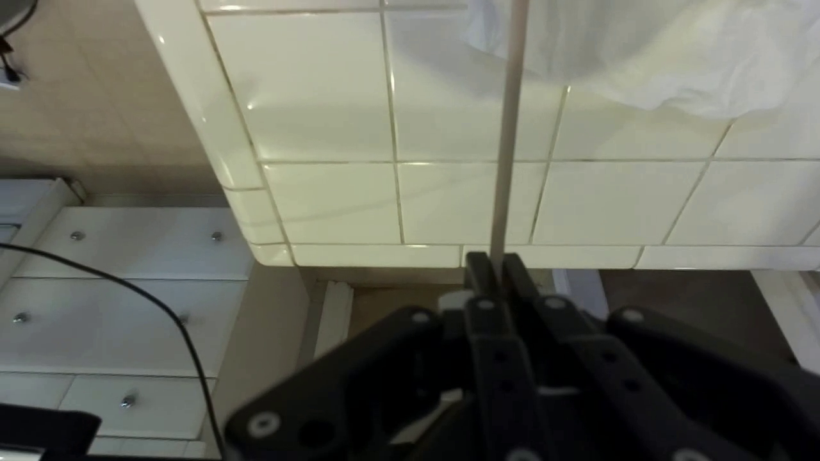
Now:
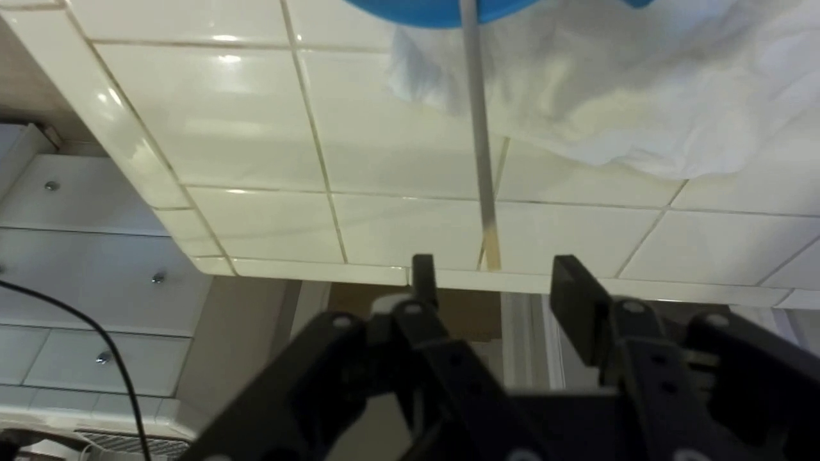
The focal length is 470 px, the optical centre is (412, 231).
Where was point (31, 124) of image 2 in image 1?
[58, 179]
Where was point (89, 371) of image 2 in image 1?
[114, 415]
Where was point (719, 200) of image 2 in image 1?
[760, 146]
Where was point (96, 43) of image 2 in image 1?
[208, 16]
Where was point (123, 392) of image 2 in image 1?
[148, 436]
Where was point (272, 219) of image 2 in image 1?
[338, 196]
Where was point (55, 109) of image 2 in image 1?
[82, 164]
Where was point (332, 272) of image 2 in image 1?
[388, 256]
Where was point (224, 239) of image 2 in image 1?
[288, 222]
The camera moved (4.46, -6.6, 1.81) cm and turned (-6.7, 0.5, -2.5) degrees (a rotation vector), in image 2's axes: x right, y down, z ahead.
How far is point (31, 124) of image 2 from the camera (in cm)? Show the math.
In image 1: (58, 179)
Lens distortion: small
Without the rotation = (58, 179) rotated by (6.7, -0.5, 2.5) degrees = (47, 106)
Shift in y = 106 - 124 = -18 px
Pixels from centre = 106 - 231 = -125 px
Depth = (focal length · move down - pixels from centre · move ahead) / shift = (470 · (-6.6) - (-125) · 1.81) / (-18) = (-3102 - (-226.25)) / (-18) = -2875.75 / (-18) = 159.8 cm
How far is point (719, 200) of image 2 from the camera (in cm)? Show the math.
In image 1: (760, 146)
Lens distortion: small
Without the rotation = (760, 146) rotated by (6.7, -0.5, 2.5) degrees = (767, 104)
Shift in y = 104 - 200 = -96 px
Pixels from centre = 104 - 231 = -127 px
Depth = (focal length · move down - pixels from centre · move ahead) / shift = (470 · (-6.6) - (-127) · 1.81) / (-96) = (-3102 - (-229.87)) / (-96) = -2872.13 / (-96) = 29.9 cm
